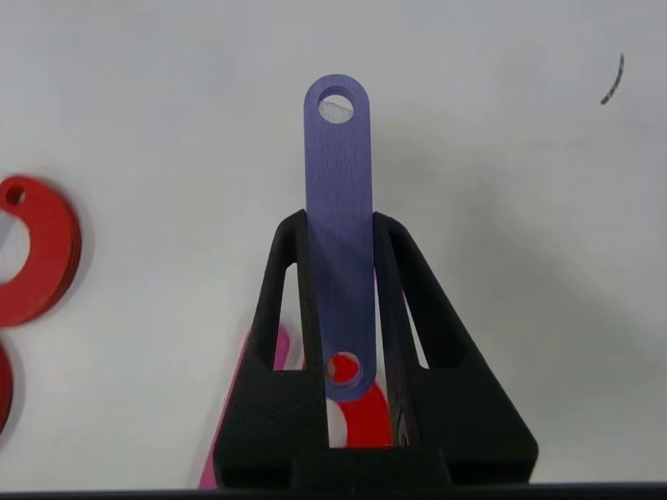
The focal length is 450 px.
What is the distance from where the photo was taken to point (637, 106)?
0.207 meters

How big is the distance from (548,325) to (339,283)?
0.370ft

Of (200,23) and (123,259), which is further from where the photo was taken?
(200,23)

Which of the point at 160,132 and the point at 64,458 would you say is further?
the point at 160,132

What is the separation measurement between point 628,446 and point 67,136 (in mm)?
281

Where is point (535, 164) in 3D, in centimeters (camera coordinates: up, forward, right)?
(3.8, 20.3, 8.9)

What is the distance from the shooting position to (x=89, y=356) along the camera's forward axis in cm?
19.2

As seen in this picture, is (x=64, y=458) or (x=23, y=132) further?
(x=23, y=132)

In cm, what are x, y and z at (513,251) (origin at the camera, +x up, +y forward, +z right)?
(0.0, 19.6, 7.7)

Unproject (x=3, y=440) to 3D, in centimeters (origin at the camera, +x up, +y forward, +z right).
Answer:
(-8.3, 18.6, -14.3)

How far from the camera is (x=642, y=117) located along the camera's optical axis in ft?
0.676

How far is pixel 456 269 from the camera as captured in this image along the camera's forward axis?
195mm

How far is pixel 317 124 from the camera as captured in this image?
0.117 metres

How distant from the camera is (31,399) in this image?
18.9cm

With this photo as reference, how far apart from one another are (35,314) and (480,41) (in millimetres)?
241

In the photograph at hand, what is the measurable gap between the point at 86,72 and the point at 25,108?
0.036m

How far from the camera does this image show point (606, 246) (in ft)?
0.640

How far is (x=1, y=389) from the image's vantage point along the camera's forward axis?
184mm

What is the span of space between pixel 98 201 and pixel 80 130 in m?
0.039

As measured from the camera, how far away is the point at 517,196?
200mm

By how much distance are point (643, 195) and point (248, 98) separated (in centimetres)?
18.2
